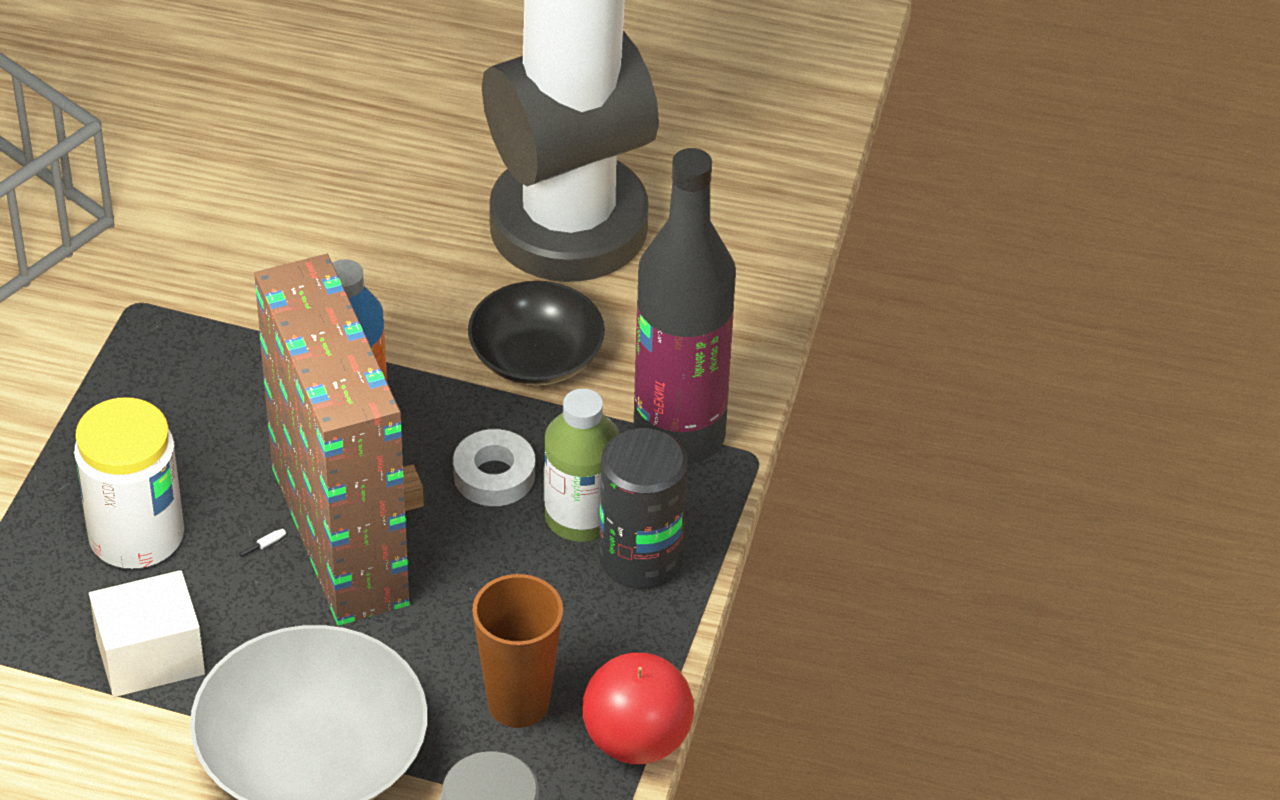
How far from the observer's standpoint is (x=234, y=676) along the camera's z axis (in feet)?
7.994

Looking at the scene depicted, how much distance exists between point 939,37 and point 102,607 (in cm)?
182.8

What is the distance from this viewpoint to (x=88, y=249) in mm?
2787

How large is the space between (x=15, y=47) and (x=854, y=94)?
0.762 m

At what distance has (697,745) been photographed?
3.261m

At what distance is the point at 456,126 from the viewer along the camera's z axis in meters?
2.901

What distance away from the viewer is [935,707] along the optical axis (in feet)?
10.827

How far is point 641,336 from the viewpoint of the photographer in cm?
255.5

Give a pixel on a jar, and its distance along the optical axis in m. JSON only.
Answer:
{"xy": [129, 483], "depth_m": 2.469}

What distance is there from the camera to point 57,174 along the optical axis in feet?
8.883

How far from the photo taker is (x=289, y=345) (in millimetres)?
2405

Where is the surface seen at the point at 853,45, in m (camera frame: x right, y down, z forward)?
(0.196, -0.325, 2.986)

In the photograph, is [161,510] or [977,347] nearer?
[161,510]

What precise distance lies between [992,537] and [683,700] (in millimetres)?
1112

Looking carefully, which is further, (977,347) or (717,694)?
(977,347)

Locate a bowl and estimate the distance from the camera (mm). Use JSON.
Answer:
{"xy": [536, 332], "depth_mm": 2726}

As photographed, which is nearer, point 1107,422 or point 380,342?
point 380,342

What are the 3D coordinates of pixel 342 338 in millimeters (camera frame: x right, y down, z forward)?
(-220, -46, 2411)

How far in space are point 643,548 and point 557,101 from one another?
1.288 ft
